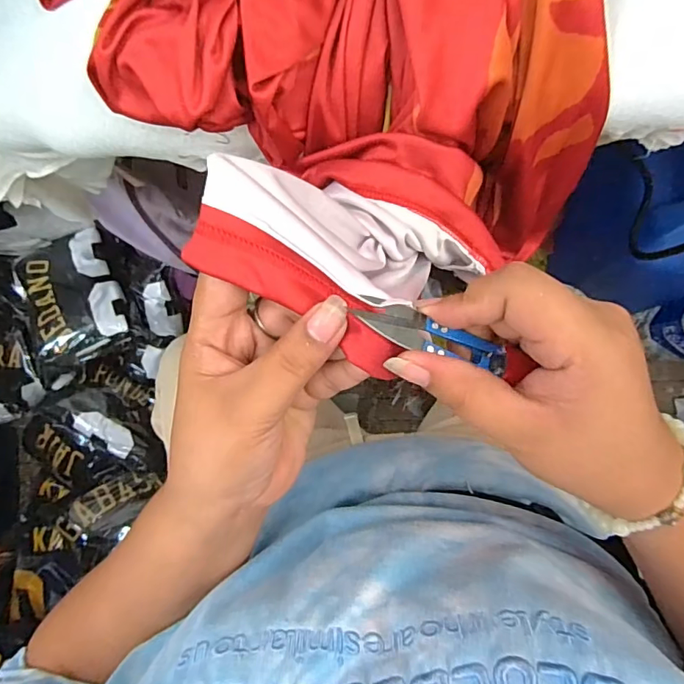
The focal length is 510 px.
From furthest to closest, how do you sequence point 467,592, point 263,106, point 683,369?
point 683,369 → point 263,106 → point 467,592

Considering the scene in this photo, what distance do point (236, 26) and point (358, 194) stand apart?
0.350 feet

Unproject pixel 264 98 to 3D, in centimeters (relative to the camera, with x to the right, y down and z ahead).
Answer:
(-4.2, -13.3, 27.4)

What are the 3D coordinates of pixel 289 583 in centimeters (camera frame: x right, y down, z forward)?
(-2.6, 12.0, 25.2)

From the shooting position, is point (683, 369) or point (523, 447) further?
point (683, 369)

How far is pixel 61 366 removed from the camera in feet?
3.219

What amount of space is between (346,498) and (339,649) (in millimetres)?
160

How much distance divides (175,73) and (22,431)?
105.2 centimetres

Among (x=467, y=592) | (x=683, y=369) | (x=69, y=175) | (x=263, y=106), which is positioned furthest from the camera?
(x=683, y=369)

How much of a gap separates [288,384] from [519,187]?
241mm

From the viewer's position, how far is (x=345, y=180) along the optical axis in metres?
0.306

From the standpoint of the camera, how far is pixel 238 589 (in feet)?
0.847

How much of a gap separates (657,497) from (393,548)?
124 millimetres

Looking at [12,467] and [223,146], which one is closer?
[223,146]

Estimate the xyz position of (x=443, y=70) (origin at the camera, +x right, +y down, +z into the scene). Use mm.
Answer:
(54, -145, 271)

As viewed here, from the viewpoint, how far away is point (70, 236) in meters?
0.955

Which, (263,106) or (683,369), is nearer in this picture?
(263,106)

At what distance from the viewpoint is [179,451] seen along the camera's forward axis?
0.769 ft

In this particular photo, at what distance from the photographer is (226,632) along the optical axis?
0.224m

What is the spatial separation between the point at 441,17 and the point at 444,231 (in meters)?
0.115

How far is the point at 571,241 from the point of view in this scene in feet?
2.841

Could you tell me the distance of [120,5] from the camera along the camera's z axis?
0.279 m

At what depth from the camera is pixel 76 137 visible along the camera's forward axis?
362 mm
